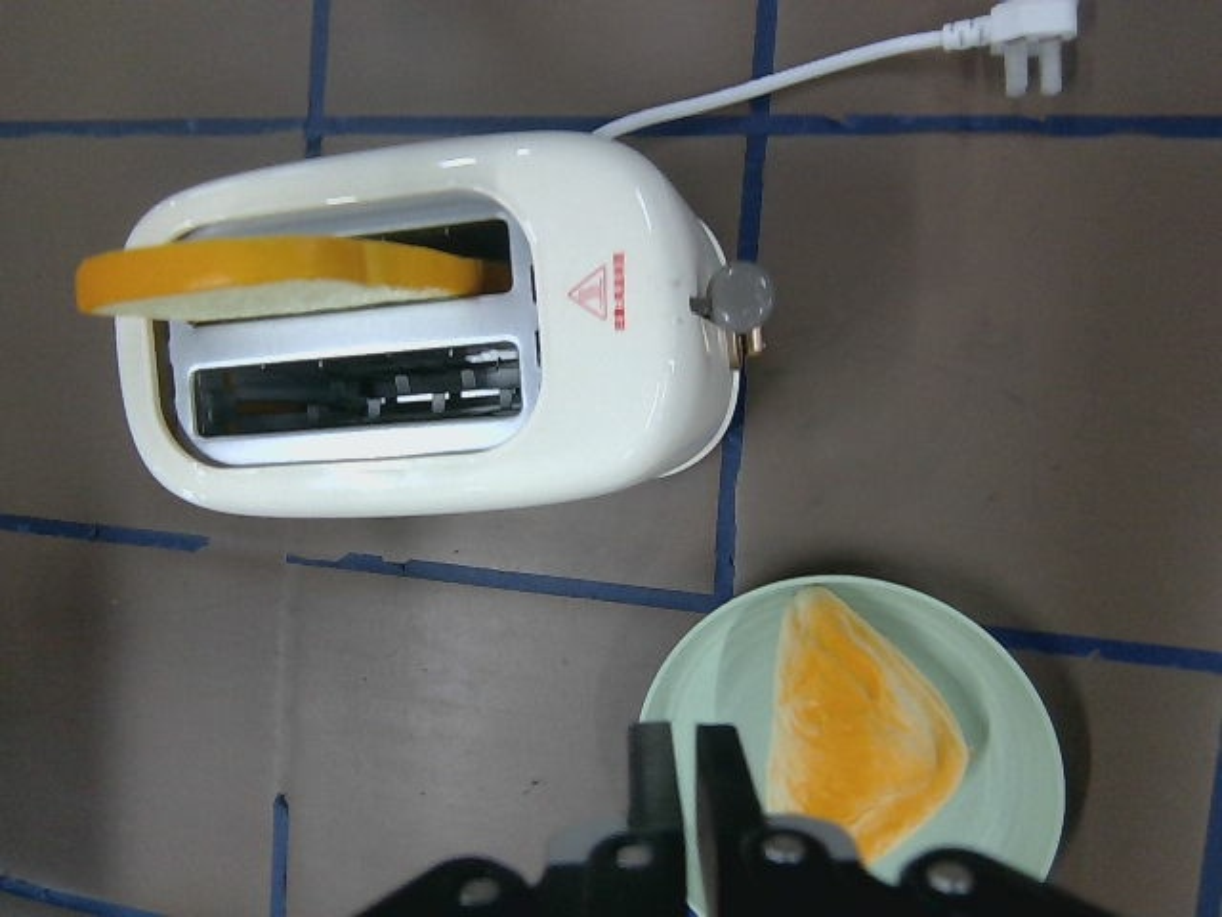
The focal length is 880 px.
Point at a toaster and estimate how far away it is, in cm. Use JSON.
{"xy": [621, 411], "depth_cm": 29.5}
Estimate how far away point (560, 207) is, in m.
0.29
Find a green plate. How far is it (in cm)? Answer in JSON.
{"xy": [1016, 692], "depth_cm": 40.8}
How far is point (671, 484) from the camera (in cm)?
45.4
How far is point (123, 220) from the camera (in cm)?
51.6
